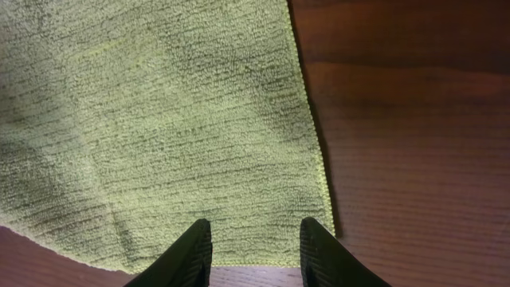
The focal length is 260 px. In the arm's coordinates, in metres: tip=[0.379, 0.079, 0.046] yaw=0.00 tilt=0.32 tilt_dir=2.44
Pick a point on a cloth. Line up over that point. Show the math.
Cloth: at (158, 136)
Going straight down, the gripper lands at: (277, 181)
Error right in the picture: about -0.076 m
Error up in the picture: about 0.022 m
Picture right, in the arm's axes = (cos(yaw), sin(yaw)) = (cos(0.00), sin(0.00)) = (1.000, 0.000)
Picture up, in the arm's axes = (-sin(yaw), cos(yaw)) = (0.000, 1.000)
Move = error right * picture right + error up * picture up = -0.076 * (1.000, 0.000) + 0.022 * (0.000, 1.000) = (-0.076, 0.022) m
Goal = tip + move = (0.379, 0.079) + (-0.076, 0.022) = (0.303, 0.101) m
Distance to move = sqrt((-0.076)^2 + 0.022^2) = 0.079 m
Lined up to begin with (within 0.02 m)? 0.079 >= 0.02, so no
